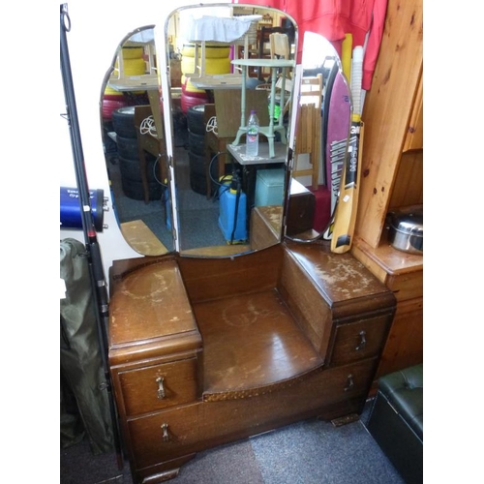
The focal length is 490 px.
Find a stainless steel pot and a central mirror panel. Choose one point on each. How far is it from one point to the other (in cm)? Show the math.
Stainless steel pot: pixel (407, 230), depth ≈ 182.5 cm
Central mirror panel: pixel (217, 122), depth ≈ 169.4 cm
Gap in the image plane ≈ 79.1 cm
Depth gap = 182.5 - 169.4 = 13.1 cm
Straight-line distance = sqrt(gap in the image plane^2 + depth gap^2) = sqrt(79.1^2 + 13.1^2) = 80.2 cm
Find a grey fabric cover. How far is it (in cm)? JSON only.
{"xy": [81, 356], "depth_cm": 170.6}
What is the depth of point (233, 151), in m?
1.77
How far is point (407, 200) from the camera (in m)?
1.95
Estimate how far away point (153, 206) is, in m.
1.73
